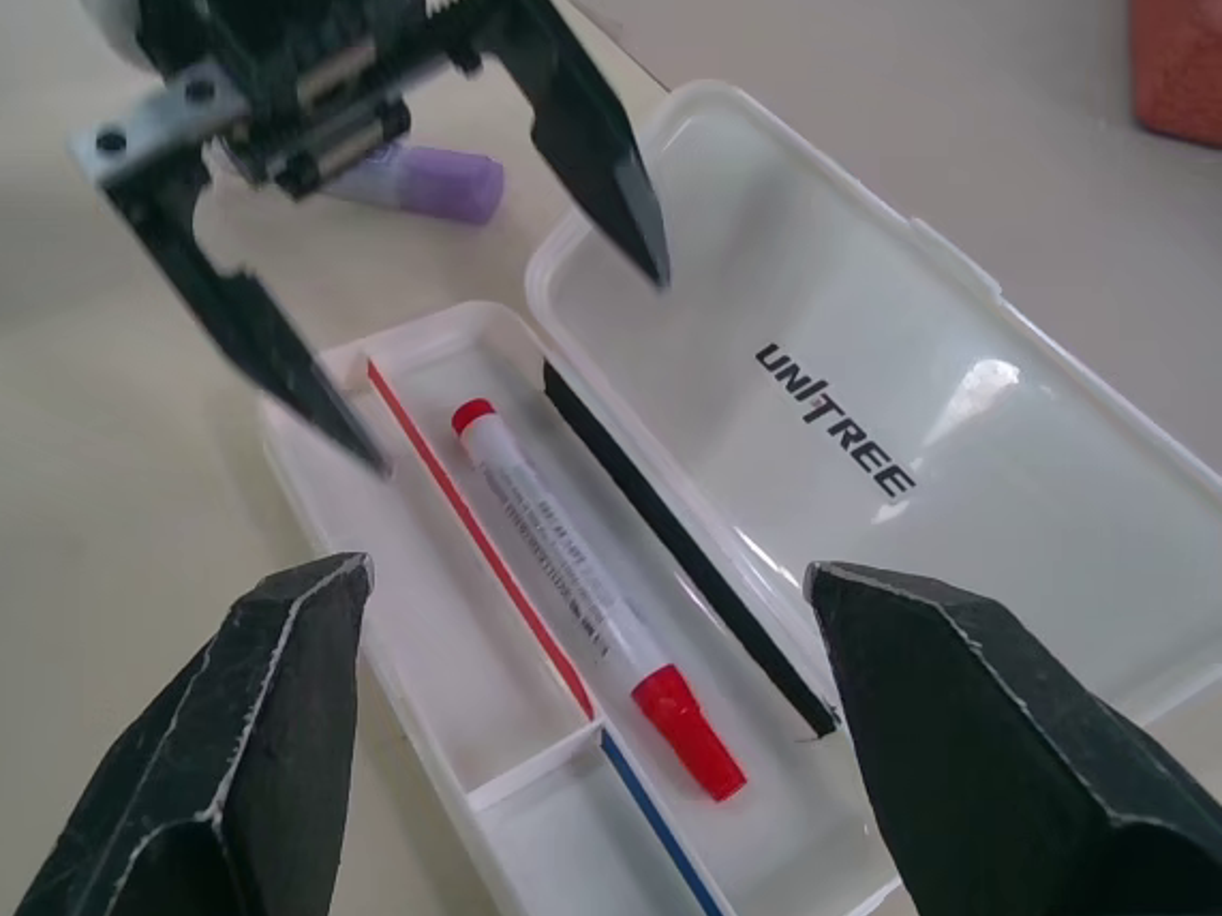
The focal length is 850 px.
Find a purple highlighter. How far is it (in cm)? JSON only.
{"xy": [439, 182], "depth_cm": 30.9}
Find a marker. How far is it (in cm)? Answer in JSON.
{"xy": [625, 643], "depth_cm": 22.6}
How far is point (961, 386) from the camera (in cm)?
19.7
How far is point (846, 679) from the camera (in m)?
0.10
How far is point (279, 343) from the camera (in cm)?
17.8
